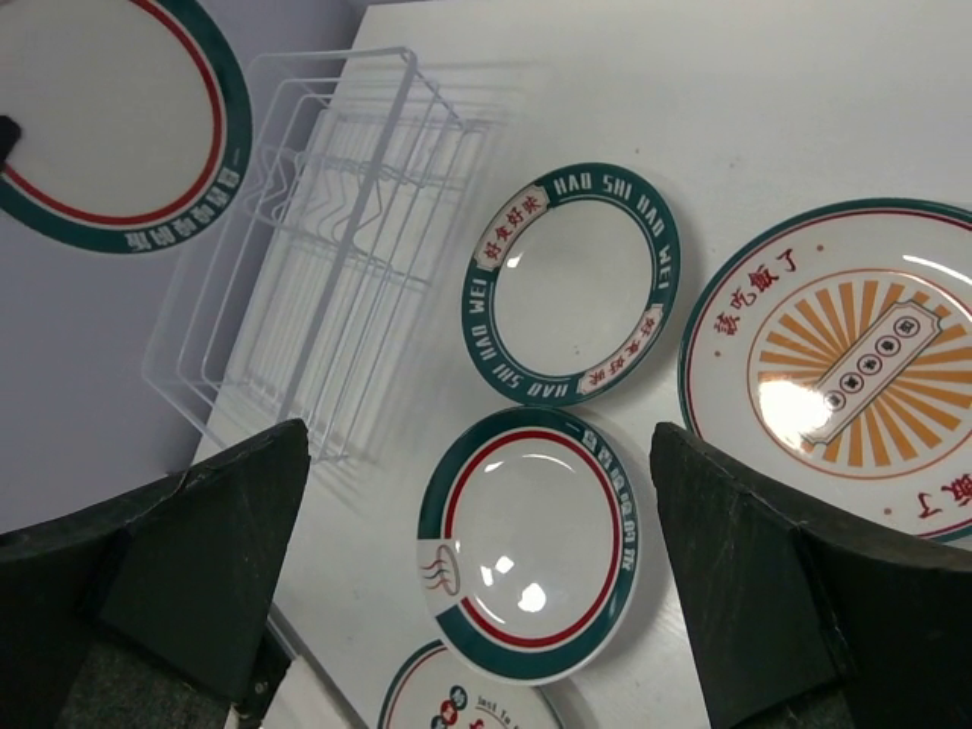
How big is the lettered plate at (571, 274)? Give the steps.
True size ≈ 19.9 cm
Opposite edges: (507, 396), (634, 173)
Size in the image = √((634 − 507)² + (396 − 173)²) = 257 px
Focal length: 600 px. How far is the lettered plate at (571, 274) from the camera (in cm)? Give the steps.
Depth = focal length × true size / size in the image = 600 × 19.9 / 257 = 46.5 cm
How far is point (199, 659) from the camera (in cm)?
9.7
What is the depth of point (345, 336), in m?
0.67
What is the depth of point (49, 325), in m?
0.70
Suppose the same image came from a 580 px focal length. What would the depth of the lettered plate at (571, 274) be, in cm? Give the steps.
Depth = focal length × true size / size in the image = 580 × 19.9 / 257 = 44.9 cm
